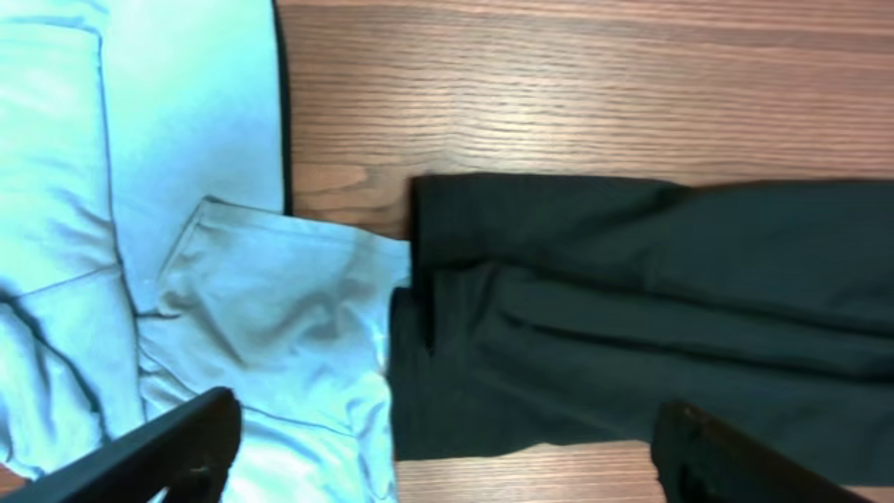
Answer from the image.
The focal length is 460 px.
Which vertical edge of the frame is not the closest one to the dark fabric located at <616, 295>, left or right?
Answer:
left
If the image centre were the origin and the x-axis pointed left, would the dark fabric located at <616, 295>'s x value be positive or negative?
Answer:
negative
